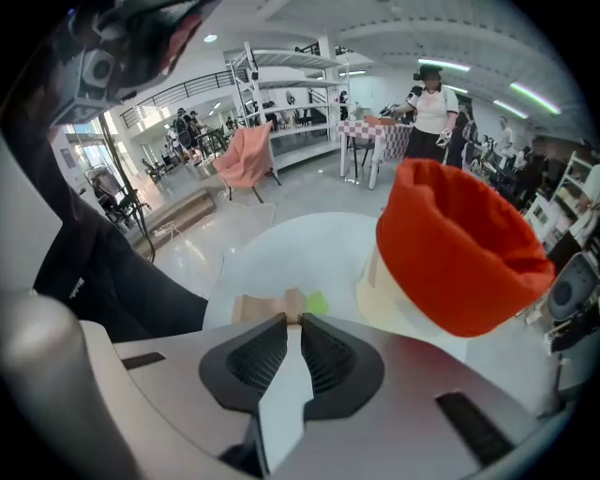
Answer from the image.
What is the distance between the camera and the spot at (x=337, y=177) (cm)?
about 184.6 centimetres
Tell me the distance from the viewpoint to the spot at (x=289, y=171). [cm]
about 219.9 centimetres
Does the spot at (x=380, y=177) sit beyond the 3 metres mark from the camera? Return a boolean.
false
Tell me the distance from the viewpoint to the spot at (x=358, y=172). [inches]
about 74.1 inches
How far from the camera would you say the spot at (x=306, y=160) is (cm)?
about 242.1 centimetres
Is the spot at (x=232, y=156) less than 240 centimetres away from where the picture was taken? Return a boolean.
true
